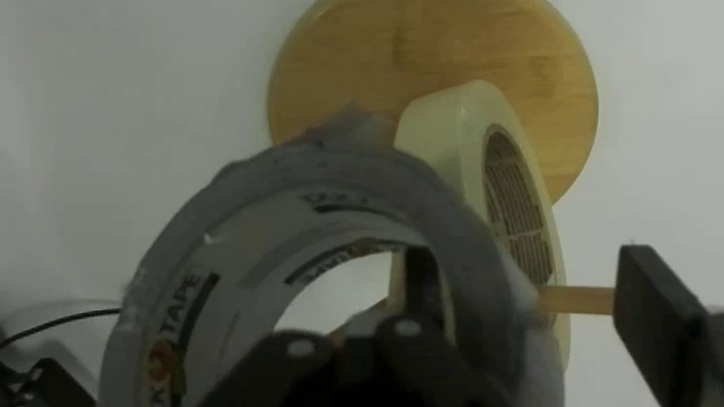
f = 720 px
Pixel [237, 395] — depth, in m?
Its depth is about 0.11 m.

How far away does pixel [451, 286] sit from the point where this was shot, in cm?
The camera is 15 cm from pixel [451, 286].

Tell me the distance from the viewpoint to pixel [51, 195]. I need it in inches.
Roughly 17 in.

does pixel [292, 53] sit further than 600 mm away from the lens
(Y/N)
N.

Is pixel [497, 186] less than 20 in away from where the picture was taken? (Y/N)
Y.

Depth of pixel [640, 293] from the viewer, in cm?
Somewhere near 15 cm.

